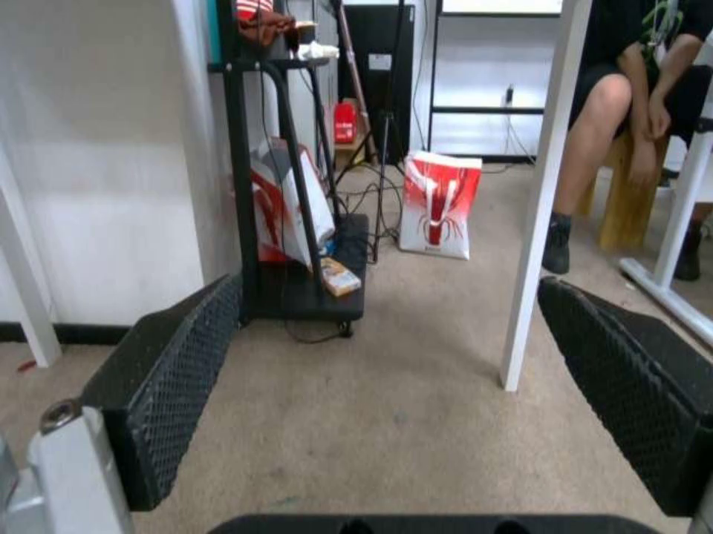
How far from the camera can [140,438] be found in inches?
2.53

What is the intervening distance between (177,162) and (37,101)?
32.4 cm

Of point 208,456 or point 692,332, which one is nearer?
point 208,456

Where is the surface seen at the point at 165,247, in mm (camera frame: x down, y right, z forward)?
(-38, -498, 923)

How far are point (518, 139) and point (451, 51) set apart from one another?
0.730 meters

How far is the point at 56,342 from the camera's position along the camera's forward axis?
0.979m

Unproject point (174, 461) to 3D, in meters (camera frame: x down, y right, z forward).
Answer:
(0.031, -0.039, 0.076)

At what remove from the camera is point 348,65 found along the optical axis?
8.565 feet

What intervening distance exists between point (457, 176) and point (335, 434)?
2.995 feet

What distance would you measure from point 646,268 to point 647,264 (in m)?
0.034

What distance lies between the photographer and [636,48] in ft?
4.421

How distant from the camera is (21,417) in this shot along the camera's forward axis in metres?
0.823

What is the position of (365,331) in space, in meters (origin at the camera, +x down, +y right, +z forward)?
(0.145, 0.023, 1.084)

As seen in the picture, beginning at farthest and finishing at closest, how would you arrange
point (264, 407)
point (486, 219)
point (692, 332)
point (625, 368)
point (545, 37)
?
point (545, 37) → point (486, 219) → point (692, 332) → point (264, 407) → point (625, 368)

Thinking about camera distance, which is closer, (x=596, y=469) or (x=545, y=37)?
(x=596, y=469)

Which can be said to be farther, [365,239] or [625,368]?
[365,239]

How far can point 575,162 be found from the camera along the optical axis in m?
1.333

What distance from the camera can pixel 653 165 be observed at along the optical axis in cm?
137.1

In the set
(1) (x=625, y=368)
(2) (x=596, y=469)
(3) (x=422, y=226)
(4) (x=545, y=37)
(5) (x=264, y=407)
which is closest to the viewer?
(1) (x=625, y=368)

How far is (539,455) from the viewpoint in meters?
0.732

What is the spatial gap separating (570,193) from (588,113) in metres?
0.225

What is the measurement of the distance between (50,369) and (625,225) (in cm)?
213.1

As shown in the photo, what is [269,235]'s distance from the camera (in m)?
1.189
